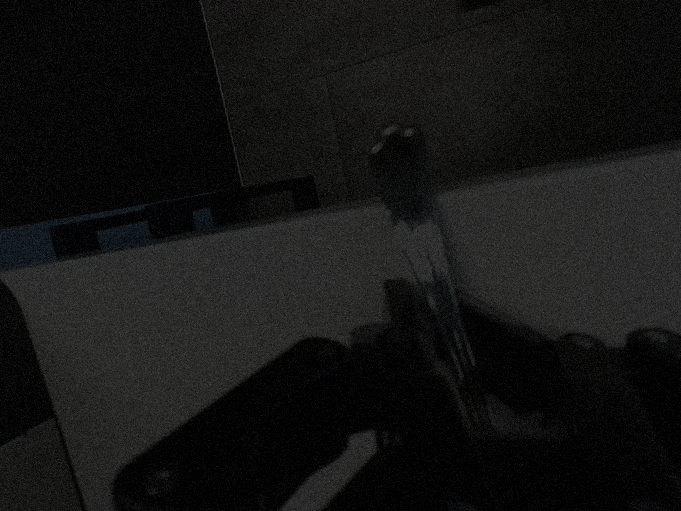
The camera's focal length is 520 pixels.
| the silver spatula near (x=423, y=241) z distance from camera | 15.8 centimetres |
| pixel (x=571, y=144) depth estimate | 94.6 centimetres |
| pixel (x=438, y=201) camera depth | 16.1 centimetres |
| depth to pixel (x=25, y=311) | 26.8 centimetres |
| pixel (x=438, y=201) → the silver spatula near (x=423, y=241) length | 1.4 centimetres |
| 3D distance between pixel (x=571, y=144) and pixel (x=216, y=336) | 90.0 centimetres |
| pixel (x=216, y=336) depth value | 21.3 centimetres |
